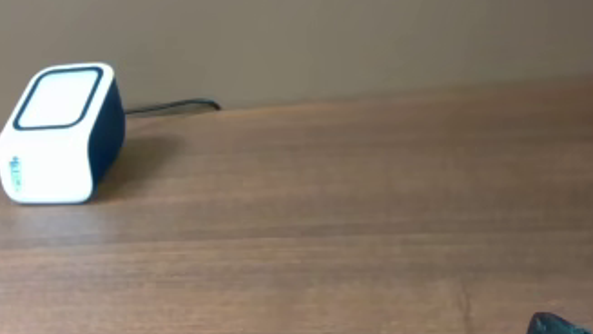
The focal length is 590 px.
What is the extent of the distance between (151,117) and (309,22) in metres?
0.203

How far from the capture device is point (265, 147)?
1.822 feet

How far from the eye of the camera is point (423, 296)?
0.370 metres

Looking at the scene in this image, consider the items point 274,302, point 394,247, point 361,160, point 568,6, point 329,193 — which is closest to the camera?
point 274,302

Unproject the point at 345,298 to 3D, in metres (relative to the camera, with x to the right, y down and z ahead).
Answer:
(0.029, 0.080, 0.374)

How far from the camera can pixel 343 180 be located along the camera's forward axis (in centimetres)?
49.1

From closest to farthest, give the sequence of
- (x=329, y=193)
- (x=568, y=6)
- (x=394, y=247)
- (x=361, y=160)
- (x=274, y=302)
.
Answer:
1. (x=274, y=302)
2. (x=394, y=247)
3. (x=329, y=193)
4. (x=361, y=160)
5. (x=568, y=6)

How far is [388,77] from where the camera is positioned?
2.032 feet

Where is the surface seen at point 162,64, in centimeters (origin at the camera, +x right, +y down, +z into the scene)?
(-14.5, -11.1, 61.8)

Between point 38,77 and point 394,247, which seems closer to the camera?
point 394,247

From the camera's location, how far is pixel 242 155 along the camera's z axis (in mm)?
546

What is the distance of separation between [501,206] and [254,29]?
11.64 inches

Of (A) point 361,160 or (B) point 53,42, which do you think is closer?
(A) point 361,160

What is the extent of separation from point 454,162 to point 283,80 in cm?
20.9

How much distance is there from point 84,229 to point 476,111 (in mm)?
371

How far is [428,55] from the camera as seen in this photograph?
60.5cm

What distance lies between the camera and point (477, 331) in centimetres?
34.3

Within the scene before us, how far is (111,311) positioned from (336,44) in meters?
0.350

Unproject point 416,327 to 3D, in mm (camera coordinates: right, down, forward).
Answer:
(67, 90, 348)

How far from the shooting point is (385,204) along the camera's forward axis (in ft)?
1.499

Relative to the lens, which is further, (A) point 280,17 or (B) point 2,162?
(A) point 280,17

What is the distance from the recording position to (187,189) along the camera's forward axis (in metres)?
0.504

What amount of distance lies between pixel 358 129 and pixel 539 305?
252 mm
